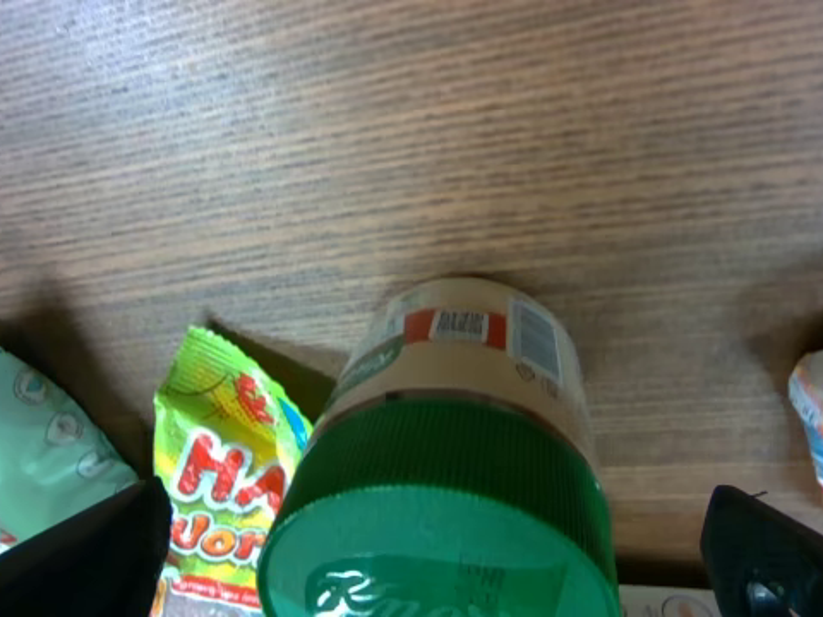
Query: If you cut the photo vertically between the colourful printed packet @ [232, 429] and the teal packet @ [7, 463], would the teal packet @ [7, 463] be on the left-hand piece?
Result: yes
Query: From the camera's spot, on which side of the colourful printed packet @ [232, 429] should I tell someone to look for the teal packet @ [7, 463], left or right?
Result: left
